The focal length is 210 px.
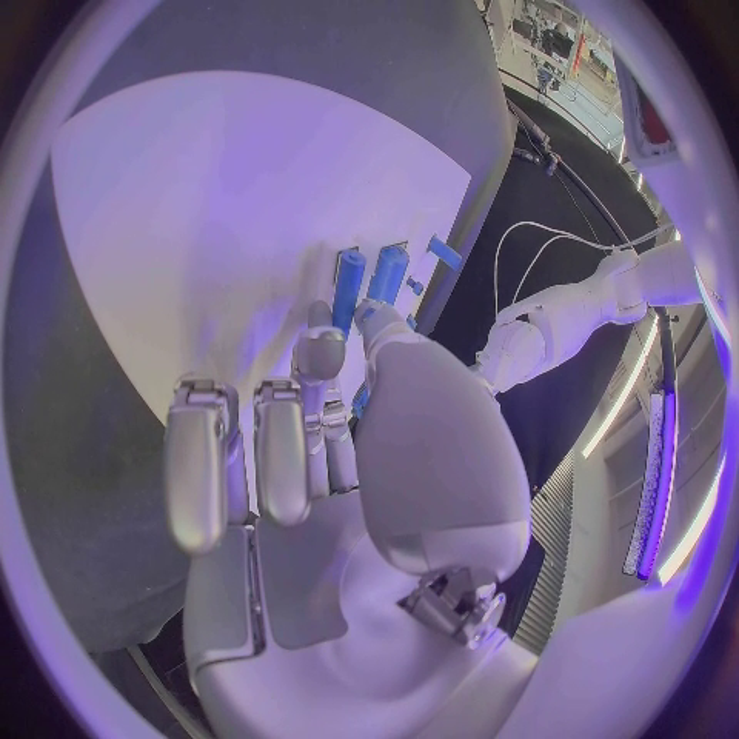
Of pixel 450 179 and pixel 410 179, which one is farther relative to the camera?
pixel 450 179

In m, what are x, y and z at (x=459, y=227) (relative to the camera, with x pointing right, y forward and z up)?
(0.178, 0.319, 0.206)

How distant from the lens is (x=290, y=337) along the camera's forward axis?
13.3cm

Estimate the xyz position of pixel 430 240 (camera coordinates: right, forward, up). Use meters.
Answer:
(0.082, 0.222, 0.122)

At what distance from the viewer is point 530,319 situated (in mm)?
284

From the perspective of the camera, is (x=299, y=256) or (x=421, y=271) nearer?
(x=299, y=256)

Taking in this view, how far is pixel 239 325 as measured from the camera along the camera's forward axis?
0.095m

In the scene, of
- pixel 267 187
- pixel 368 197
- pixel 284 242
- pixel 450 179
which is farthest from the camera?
pixel 450 179

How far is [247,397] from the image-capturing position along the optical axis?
12.7 cm

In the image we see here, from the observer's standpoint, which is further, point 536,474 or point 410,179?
point 536,474

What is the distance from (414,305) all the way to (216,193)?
314 millimetres

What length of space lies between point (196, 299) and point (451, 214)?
303 mm

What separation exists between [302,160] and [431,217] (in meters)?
0.180

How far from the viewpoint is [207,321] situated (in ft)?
0.256

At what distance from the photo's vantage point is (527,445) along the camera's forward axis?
84.0 centimetres

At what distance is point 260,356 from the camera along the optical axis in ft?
0.392

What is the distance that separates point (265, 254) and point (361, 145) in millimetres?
71

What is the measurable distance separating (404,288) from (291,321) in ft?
0.521

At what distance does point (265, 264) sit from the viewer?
8.9 cm

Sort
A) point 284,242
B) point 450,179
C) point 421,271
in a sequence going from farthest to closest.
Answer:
point 421,271
point 450,179
point 284,242

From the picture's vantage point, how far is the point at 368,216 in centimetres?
12.7

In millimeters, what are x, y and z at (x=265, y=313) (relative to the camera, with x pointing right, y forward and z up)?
(-52, 105, 24)

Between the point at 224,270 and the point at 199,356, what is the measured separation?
0.036 metres
